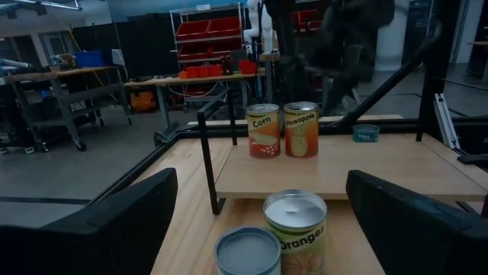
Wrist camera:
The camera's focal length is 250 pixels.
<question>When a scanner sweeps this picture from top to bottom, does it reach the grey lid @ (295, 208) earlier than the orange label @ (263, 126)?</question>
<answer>no</answer>
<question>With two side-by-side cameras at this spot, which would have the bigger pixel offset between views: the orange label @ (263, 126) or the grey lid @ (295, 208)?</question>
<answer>the grey lid</answer>
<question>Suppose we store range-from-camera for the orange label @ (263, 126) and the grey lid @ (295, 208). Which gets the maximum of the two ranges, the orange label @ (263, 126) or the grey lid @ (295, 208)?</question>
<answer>the orange label</answer>
